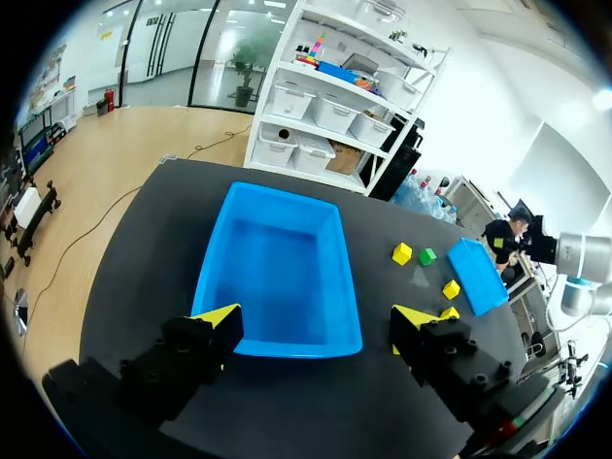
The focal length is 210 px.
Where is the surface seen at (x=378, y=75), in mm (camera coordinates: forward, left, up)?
(1206, -554, 1233)

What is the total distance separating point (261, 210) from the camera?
321 mm

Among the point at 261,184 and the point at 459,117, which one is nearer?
the point at 261,184

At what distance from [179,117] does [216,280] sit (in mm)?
2843

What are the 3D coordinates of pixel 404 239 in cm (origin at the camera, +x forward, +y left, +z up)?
(47.3, -24.8, -2.4)

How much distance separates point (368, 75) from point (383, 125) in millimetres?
446

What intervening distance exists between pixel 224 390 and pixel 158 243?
22.2 cm

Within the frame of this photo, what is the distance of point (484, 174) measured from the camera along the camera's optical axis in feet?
7.569

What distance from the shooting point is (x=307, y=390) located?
0.623ft

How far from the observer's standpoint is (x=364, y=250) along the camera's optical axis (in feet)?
1.286

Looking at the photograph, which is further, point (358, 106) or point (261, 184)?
point (358, 106)

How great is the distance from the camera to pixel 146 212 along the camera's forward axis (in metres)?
0.272

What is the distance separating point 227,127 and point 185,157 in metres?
0.848

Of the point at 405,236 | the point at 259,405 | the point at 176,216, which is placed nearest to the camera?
the point at 259,405

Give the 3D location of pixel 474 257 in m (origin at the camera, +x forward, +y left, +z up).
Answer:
(0.521, -0.576, -0.094)

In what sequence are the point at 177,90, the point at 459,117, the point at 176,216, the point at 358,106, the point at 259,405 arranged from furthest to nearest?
the point at 177,90, the point at 459,117, the point at 358,106, the point at 176,216, the point at 259,405

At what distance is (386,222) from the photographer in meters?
0.492

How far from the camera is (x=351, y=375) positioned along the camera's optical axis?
0.714 feet

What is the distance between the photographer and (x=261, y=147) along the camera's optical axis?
145.8 centimetres

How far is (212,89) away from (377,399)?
11.343 feet

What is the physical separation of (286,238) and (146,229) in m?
0.239

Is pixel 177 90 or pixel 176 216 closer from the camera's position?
pixel 176 216

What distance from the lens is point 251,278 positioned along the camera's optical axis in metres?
0.270
